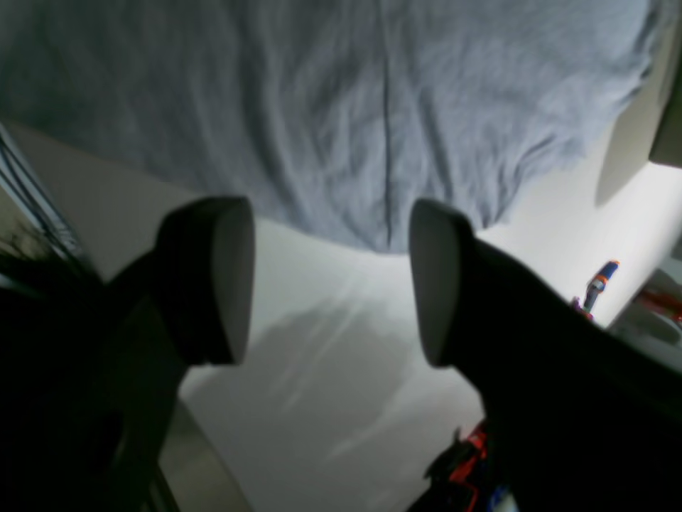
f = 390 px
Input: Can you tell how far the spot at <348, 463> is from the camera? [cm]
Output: 39.2 cm, roughly.
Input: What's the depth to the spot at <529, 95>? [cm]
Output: Approximately 32.4 cm.
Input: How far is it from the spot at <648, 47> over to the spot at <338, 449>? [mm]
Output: roughly 571 mm
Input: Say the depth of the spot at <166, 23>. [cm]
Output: I'd say 14.4 cm.
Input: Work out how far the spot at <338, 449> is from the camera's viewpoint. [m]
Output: 0.365 m or so.
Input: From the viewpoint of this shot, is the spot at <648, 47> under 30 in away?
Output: Yes.
